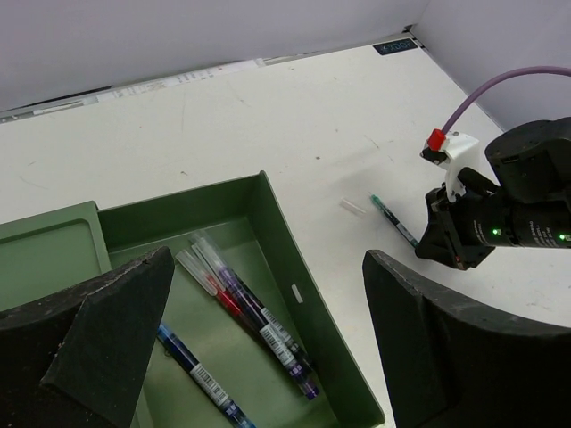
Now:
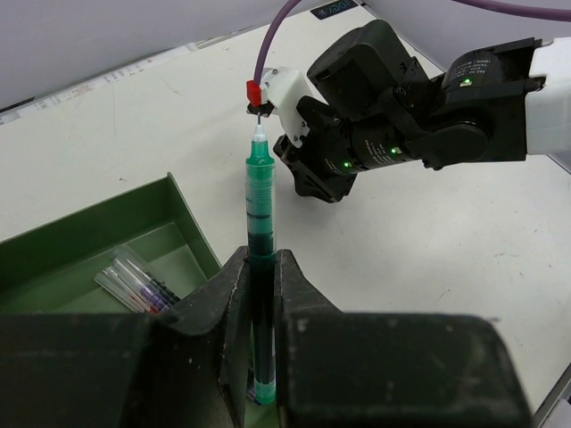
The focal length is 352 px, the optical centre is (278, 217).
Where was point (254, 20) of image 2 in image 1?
[320, 46]
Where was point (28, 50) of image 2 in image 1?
[120, 44]
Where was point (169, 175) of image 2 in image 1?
[262, 173]
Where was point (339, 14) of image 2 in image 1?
[400, 53]
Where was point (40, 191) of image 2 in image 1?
[108, 171]
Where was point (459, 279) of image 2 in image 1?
hidden
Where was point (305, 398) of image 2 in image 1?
on the gripper
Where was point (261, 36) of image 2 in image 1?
[325, 62]
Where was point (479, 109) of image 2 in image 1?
moved
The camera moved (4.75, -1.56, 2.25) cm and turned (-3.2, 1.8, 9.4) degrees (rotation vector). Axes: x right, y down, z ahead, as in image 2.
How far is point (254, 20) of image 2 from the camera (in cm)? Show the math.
Match in image 1: (320, 46)
Lens distortion: small
With the camera's turn undone = (320, 46) rotated by (3.2, -1.8, -9.4) degrees = (279, 18)
Parallax in x = 279 - 254 = 25 px
Pixels from centre = 279 - 278 = 1 px
Depth = (focal length * move right - pixels from centre * move ahead) / parallax = (352 * 4.75 - 1 * 2.25) / 25 = (1672 - 2.25) / 25 = 1669.75 / 25 = 66.8 cm
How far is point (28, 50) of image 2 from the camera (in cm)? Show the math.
Match in image 1: (120, 44)
Lens distortion: small
With the camera's turn undone = (120, 44) rotated by (3.2, -1.8, -9.4) degrees = (73, 47)
Parallax in x = 73 - 28 = 45 px
Pixels from centre = 73 - 278 = -205 px
Depth = (focal length * move right - pixels from centre * move ahead) / parallax = (352 * 4.75 - (-205) * 2.25) / 45 = (1672 - (-461.25)) / 45 = 2133.25 / 45 = 47.4 cm
